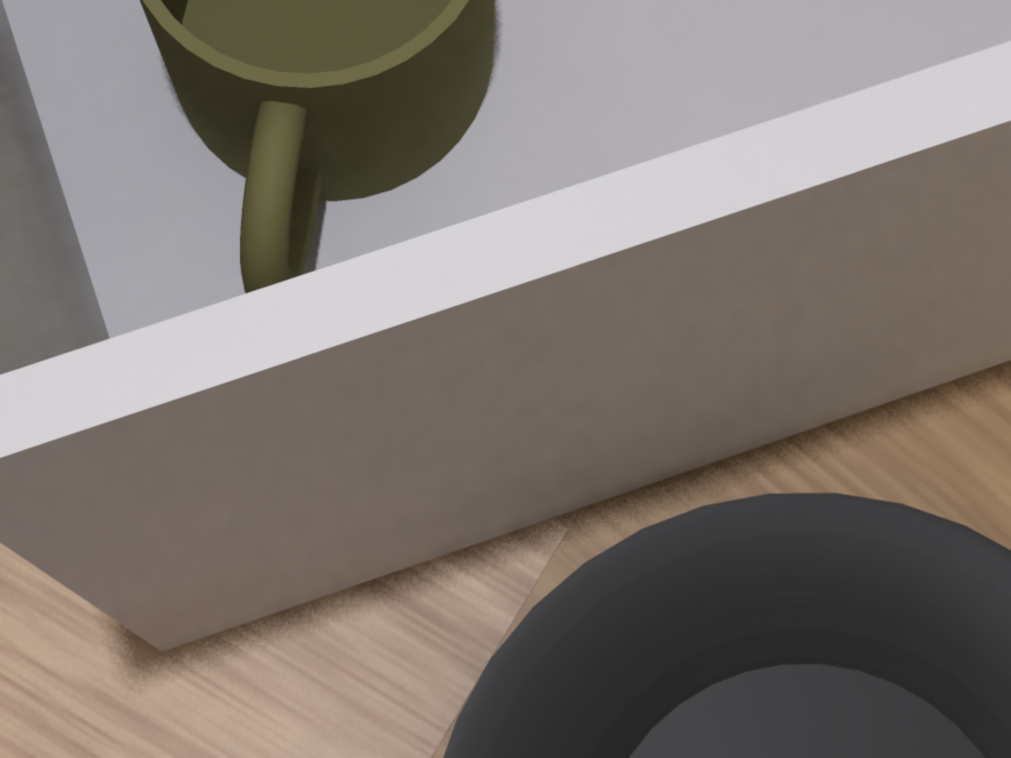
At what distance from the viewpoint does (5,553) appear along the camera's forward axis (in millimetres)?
496

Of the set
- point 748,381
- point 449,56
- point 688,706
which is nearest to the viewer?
point 748,381

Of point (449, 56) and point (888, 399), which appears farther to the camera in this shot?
point (888, 399)

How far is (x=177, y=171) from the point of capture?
0.513 metres

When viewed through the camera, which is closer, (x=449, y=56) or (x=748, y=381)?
(x=748, y=381)

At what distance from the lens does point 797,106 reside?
1.699 feet

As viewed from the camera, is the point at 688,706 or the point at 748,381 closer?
the point at 748,381

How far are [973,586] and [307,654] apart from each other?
14.8 cm

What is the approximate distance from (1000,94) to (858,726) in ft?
0.749

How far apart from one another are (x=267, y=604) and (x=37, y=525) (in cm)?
15.8

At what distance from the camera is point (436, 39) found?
0.440 meters

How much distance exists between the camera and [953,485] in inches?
19.80

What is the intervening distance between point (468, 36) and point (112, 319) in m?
0.111

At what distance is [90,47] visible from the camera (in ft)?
1.702

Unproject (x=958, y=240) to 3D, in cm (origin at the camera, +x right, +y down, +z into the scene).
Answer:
(7.3, -2.2, 35.3)

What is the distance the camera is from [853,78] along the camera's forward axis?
519mm

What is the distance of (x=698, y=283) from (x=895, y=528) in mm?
183

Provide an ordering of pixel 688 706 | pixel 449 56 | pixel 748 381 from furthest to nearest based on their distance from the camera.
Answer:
1. pixel 688 706
2. pixel 449 56
3. pixel 748 381

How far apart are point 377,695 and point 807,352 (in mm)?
141

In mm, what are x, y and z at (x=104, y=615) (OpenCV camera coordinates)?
(-90, 53, 493)

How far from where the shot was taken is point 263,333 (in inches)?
11.08

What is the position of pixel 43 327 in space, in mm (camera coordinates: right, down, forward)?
(-80, -9, 380)

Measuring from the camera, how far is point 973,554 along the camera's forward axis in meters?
0.484
